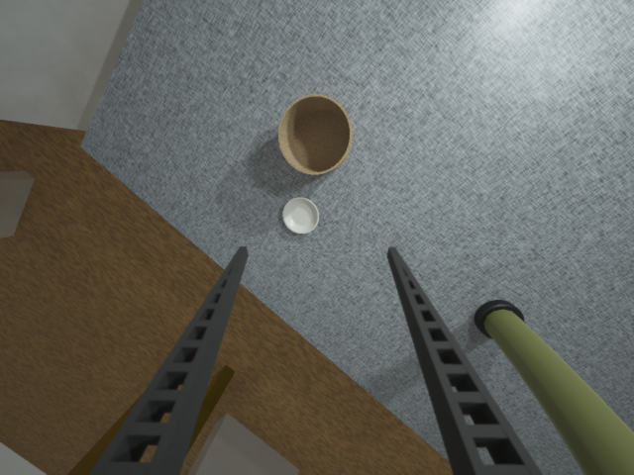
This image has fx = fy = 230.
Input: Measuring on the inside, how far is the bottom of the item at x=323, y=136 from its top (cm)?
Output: 8.7
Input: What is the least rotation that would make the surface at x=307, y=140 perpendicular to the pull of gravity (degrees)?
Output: 0
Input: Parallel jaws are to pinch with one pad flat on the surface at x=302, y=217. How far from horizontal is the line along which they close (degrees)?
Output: 90
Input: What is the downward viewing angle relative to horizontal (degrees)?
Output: 71
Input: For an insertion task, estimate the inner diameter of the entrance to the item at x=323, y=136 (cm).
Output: 11.6
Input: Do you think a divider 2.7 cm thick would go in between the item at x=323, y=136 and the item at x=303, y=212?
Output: yes
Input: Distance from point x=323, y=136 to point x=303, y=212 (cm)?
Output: 16.0
